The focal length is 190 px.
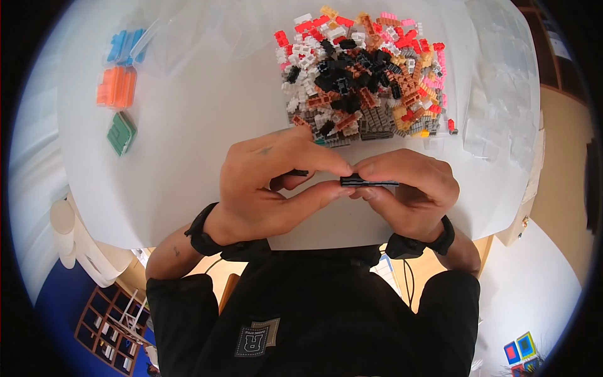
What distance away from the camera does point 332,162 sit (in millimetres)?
112

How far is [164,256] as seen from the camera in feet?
0.64

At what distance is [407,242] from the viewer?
209mm

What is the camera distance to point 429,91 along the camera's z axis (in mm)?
147

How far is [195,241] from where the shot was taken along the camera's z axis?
169 millimetres

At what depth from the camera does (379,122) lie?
0.17m

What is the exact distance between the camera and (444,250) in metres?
0.18

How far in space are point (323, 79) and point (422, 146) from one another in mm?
148

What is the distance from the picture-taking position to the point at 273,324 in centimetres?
20.2

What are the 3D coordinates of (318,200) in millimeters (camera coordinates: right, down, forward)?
(10, 9, 134)

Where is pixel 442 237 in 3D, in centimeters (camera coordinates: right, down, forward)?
(16.3, 5.9, 17.9)

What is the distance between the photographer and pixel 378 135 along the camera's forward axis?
183 mm

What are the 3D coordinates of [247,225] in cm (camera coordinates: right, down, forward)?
(-4.2, 2.8, 13.7)
